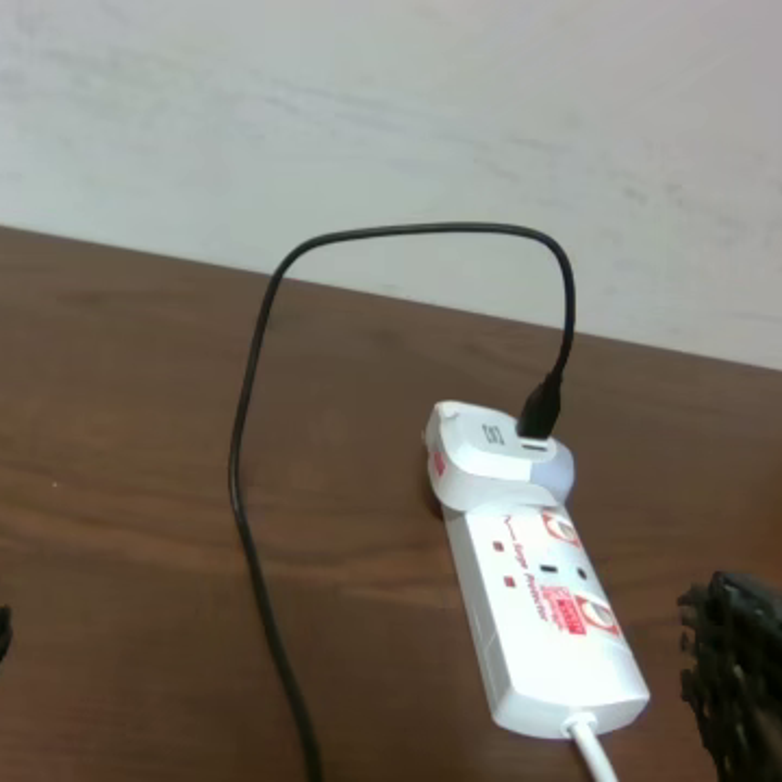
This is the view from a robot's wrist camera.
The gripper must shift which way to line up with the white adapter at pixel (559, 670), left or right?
Right.
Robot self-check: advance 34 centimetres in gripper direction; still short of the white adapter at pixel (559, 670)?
No.
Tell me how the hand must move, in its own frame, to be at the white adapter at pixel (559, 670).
Right 9.2 centimetres, then down 15.0 centimetres, then forward 13.9 centimetres.
